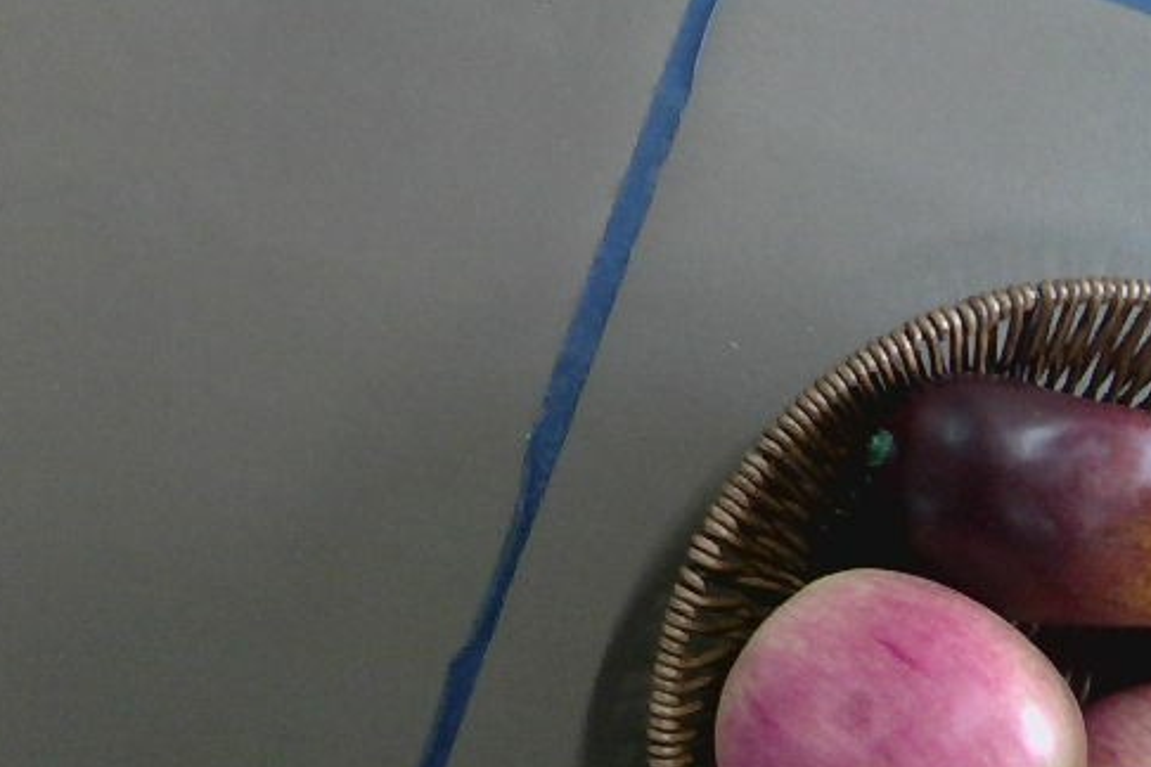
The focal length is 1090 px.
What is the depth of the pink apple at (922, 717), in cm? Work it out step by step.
True size: about 8.0 cm
Edge pixels: (718, 717), (1078, 717)
Size in pixels = 1078 - 718 = 360 px
Depth = focal length * true size / size in pixels = 1090 * 8.0 / 360 = 24.2 cm
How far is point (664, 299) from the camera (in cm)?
32.3
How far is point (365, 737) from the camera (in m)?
0.31
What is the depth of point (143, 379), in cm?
31.7
